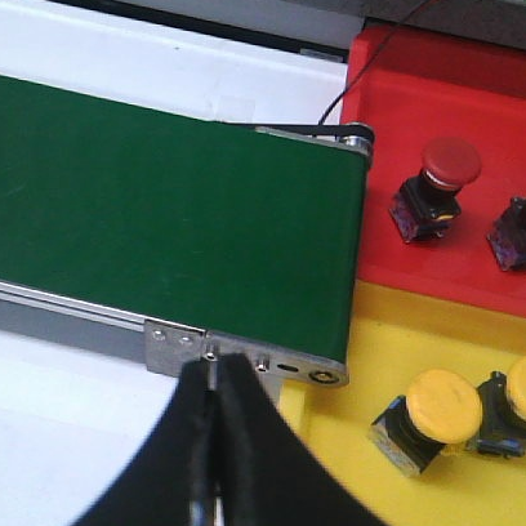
Prompt: Reading the photo row by row from the top, which of the yellow button at (444, 408) or the red button at (450, 159) would you reach first?
Response: the red button

Prompt: If this photo were rotated 180 degrees, which side would the red button at (450, 159) be on, left or right?
Response: left

Prompt: Is the yellow button at (444, 408) lost if only the left half of the frame is kept?
Response: yes

Prompt: Pushing the yellow button at (444, 408) from its left side in the image, would it travel toward the middle or the edge of the photo?
Response: the edge

Prompt: Of the gripper's right or left sides in the wrist camera view, which one lacks the red button at (450, 159)?
Response: left

